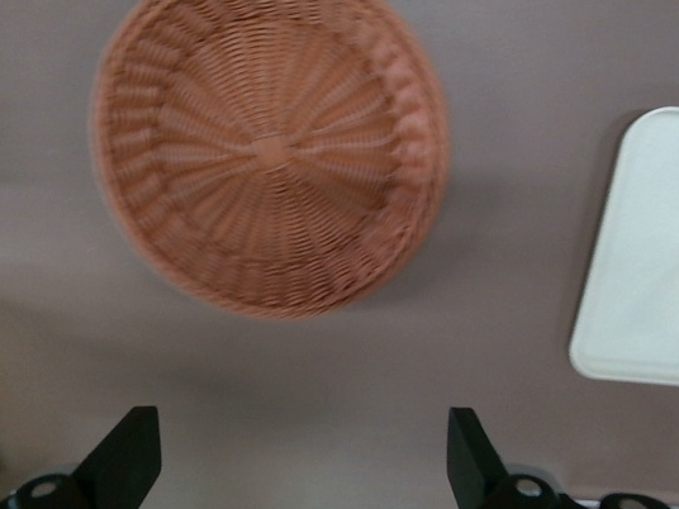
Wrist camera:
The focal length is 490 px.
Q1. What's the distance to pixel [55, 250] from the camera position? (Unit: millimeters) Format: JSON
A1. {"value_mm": 502}

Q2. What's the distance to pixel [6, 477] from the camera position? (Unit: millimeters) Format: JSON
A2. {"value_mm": 605}

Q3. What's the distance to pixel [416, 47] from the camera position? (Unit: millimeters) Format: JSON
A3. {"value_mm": 364}

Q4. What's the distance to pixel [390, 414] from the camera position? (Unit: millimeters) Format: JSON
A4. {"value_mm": 537}

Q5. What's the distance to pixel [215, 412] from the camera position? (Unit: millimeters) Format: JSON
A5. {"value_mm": 552}

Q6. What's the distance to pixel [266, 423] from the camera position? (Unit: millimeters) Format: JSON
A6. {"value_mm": 553}

